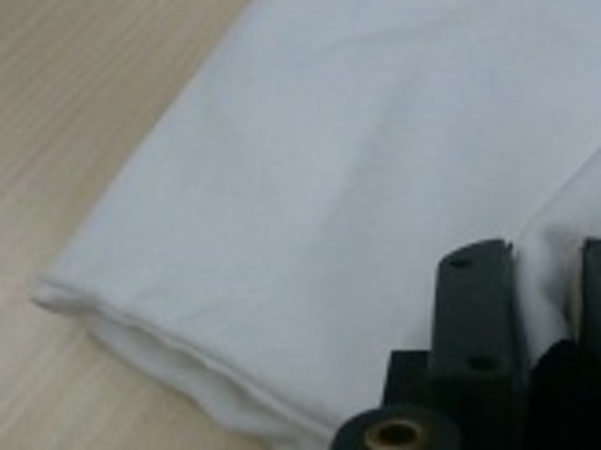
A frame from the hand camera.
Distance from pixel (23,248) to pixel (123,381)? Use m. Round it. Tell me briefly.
It comes to 0.07 metres.
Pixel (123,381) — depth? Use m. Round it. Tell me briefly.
Around 0.20 metres.
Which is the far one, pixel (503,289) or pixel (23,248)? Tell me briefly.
It's pixel (23,248).
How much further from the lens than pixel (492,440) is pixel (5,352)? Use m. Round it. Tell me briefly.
0.15 metres farther.
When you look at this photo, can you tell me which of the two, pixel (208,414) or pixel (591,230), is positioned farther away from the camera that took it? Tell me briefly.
Pixel (208,414), it's more distant.
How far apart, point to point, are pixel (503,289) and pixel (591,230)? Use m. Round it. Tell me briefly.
roughly 0.03 metres
